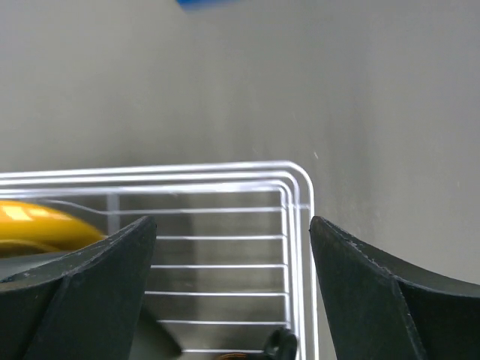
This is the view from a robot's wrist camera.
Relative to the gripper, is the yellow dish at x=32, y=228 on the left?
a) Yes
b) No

a)

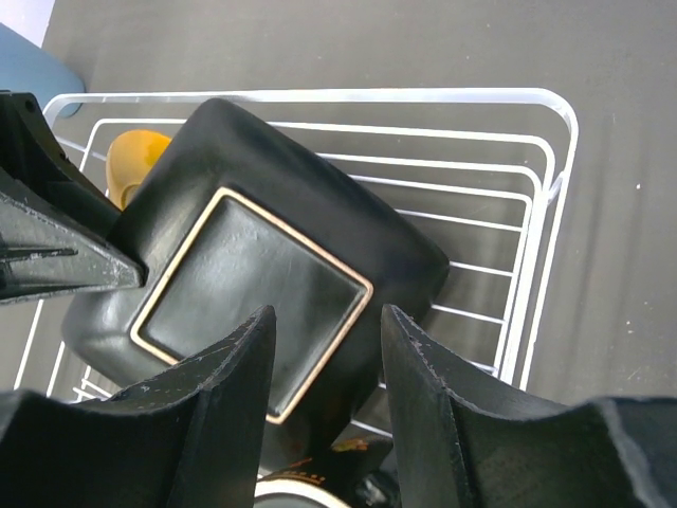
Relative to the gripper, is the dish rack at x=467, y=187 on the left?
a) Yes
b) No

b)

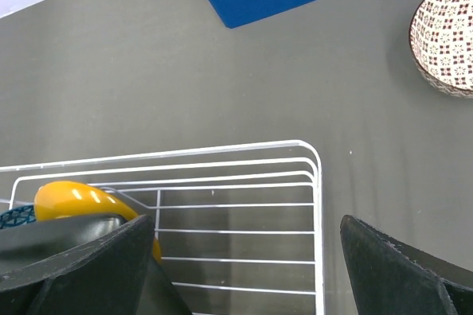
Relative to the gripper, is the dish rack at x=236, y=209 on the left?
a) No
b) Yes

b)

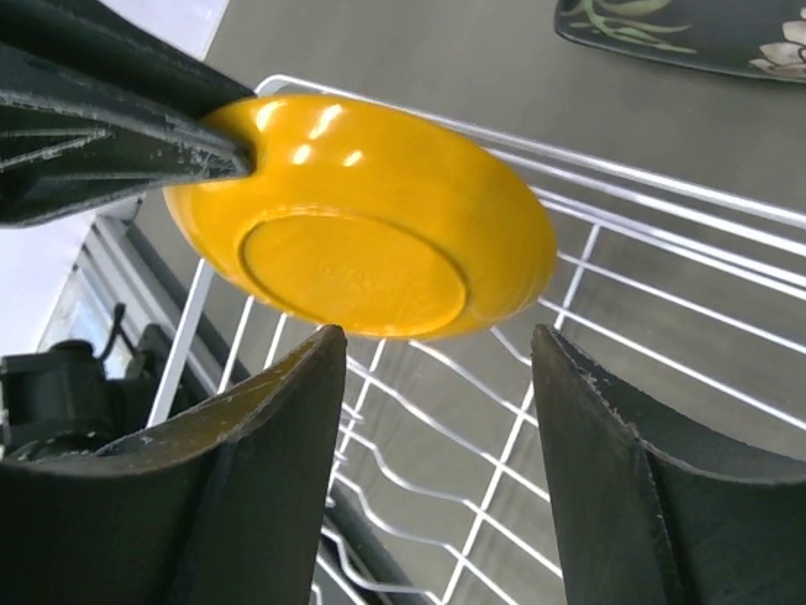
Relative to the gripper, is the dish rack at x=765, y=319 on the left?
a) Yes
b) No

b)

